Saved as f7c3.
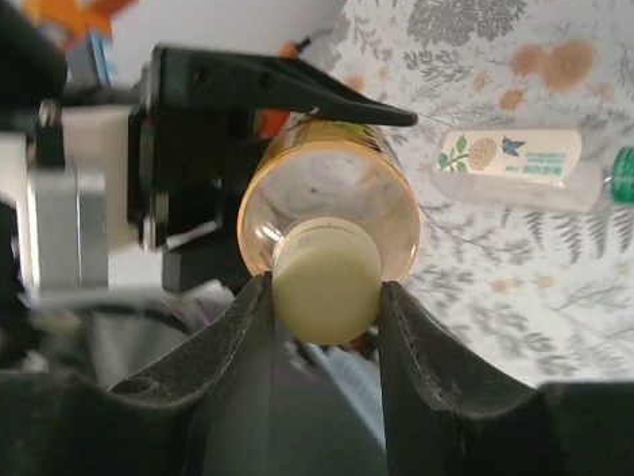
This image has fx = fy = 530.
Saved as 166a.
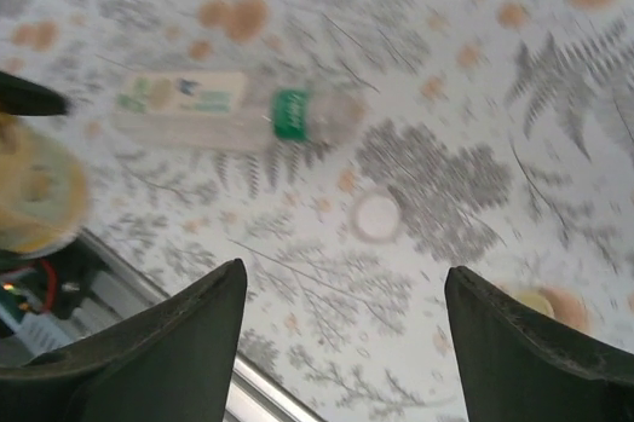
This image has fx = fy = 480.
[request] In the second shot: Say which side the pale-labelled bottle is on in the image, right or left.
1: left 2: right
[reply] 1
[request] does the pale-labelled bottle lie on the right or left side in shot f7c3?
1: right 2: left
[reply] 1
